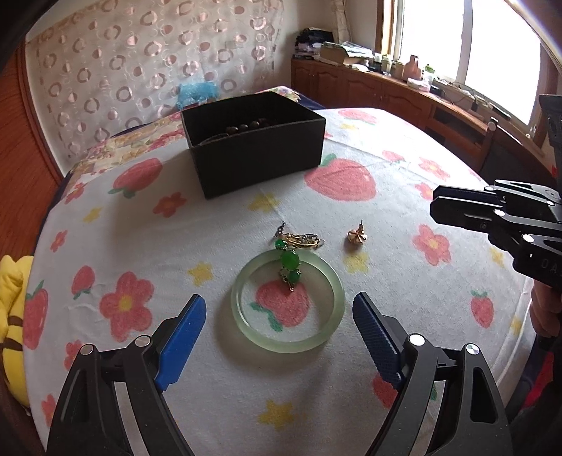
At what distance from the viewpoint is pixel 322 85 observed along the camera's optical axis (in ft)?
5.262

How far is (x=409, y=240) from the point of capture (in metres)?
0.166

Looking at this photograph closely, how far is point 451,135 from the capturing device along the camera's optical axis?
86.6 centimetres

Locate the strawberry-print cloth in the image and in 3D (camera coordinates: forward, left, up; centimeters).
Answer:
[139,245], at (16.2, 12.5, -1.4)

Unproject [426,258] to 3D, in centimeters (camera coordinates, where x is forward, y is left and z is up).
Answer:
(15.3, -12.3, -2.4)

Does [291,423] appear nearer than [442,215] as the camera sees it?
Yes

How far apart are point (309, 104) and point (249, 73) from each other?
102.9 centimetres

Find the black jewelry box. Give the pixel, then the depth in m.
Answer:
[256, 146], 0.179 m

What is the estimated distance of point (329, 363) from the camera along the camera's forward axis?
0.352 ft

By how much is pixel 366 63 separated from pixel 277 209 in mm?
1859

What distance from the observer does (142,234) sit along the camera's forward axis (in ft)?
0.560

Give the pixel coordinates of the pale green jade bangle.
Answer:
(287,304)

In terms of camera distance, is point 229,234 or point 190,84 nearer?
point 229,234

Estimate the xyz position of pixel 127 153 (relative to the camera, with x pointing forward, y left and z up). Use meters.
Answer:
(0.869, 0.782, 0.395)

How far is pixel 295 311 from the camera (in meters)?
0.130

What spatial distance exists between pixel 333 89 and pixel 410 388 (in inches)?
76.98

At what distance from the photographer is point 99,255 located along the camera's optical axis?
0.154 meters

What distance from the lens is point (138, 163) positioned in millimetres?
256

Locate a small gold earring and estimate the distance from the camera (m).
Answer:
(357,235), 0.162 m

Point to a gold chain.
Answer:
(291, 261)

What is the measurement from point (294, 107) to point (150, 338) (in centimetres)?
25.3

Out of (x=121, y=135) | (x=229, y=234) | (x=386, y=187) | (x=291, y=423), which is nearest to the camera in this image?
(x=291, y=423)
